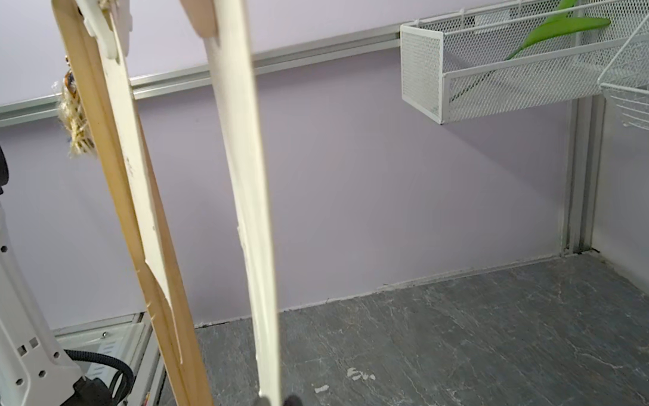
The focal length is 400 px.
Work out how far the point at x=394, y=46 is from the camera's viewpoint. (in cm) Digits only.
60.2
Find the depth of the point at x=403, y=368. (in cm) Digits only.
55.2
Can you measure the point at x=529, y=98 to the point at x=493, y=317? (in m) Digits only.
0.293
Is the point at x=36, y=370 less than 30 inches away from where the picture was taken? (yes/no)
Yes.
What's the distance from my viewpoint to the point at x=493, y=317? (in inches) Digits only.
24.3
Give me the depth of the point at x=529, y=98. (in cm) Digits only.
49.3
